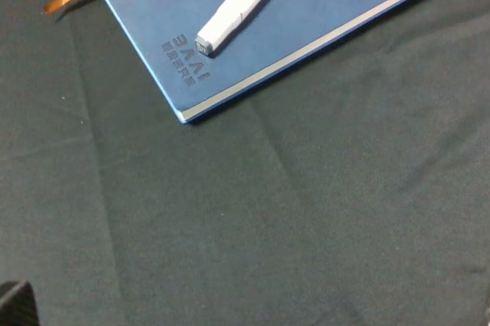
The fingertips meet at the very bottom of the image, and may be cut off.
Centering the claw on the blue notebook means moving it 0.057 m to the left and 0.040 m up.
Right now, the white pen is 0.290 m from the gripper tips.
